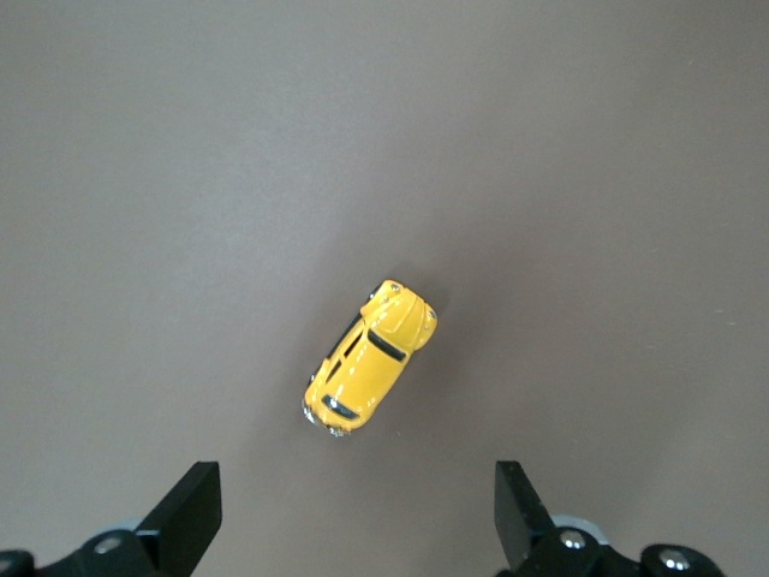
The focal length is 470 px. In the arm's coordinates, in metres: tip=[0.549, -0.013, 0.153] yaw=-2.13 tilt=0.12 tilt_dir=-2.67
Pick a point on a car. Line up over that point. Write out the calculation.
Car: at (393, 323)
Going straight down, the gripper lands at: (351, 364)
Gap right in the image ≈ 0.027 m
Gap up in the image ≈ 0.024 m
Image right, in the arm's axes = (cos(yaw), sin(yaw)) = (cos(-2.13), sin(-2.13)) = (-0.531, -0.848)
Image up, in the arm's axes = (-sin(yaw), cos(yaw)) = (0.848, -0.531)
Move = gap right × image right + gap up × image up = 0.027 × (-0.531, -0.848) + 0.024 × (0.848, -0.531) = (0.006, -0.036) m
Goal = tip + move = (0.549, -0.013) + (0.006, -0.036) = (0.555, -0.049) m
Length of the move = √(0.006² + (-0.036)²) = 0.036 m
Already lined up (within 0.02 m)? 0.036 ≥ 0.02, so no
